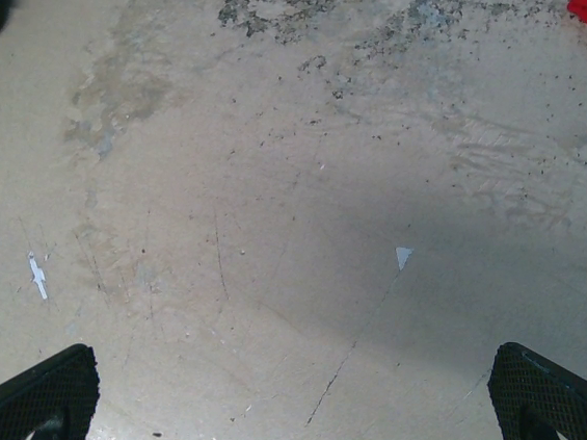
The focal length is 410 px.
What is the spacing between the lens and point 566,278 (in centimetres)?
22.5

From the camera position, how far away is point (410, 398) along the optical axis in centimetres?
21.7

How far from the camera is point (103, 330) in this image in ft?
0.836

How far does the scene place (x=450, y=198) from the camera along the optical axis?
0.248m

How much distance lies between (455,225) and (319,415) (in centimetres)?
13.4

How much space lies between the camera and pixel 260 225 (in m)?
0.261

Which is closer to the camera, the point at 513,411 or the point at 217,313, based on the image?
the point at 513,411

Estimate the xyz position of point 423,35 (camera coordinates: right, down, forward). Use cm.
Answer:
(9.1, -12.9, 28.7)

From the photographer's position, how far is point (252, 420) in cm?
22.5

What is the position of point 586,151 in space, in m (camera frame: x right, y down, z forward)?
(0.175, -0.041, 0.245)

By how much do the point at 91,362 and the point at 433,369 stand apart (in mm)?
183

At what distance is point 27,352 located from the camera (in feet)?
0.845

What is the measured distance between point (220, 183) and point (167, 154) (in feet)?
0.156

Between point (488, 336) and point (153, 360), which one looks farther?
point (153, 360)

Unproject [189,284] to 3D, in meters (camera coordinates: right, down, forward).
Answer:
(-0.066, 0.041, 0.256)

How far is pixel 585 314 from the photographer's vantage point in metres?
0.218

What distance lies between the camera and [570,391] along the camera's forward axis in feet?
0.225

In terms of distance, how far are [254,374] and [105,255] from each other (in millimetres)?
128

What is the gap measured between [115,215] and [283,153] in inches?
4.85

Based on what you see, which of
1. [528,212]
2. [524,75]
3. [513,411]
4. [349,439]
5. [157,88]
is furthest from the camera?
[157,88]

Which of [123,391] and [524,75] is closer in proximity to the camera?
[123,391]

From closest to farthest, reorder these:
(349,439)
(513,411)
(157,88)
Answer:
1. (513,411)
2. (349,439)
3. (157,88)

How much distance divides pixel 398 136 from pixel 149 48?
20.8cm
